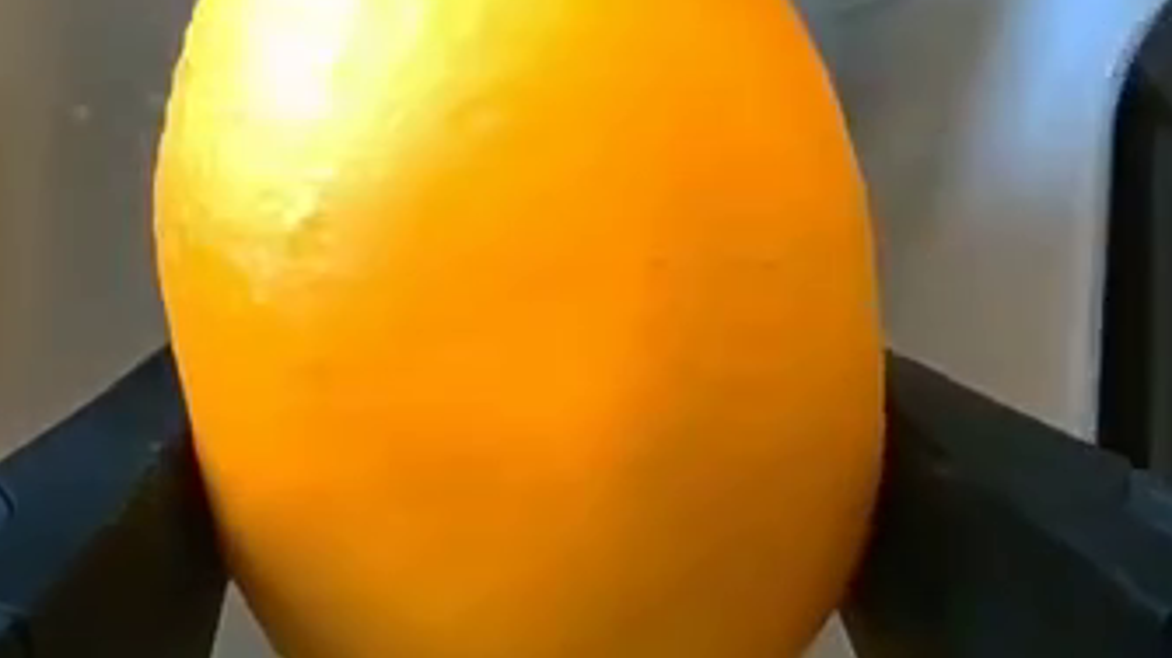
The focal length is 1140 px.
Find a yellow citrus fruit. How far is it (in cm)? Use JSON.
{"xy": [519, 278], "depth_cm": 7.1}
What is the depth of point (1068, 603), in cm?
6.8
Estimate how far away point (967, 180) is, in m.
0.167
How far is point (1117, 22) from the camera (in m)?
0.154
